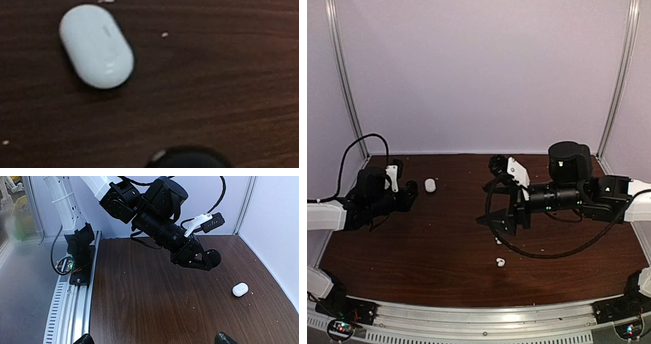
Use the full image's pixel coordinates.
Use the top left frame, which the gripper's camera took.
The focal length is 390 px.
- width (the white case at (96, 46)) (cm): 4.0
